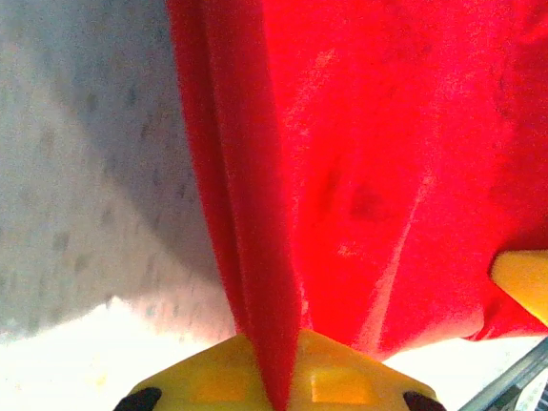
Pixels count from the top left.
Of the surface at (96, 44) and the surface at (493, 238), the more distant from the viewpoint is the surface at (493, 238).
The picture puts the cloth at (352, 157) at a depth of 118 millimetres.
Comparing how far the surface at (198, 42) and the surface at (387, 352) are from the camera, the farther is the surface at (387, 352).
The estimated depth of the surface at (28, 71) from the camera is 72 millimetres.
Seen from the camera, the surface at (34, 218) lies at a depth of 81 millimetres.
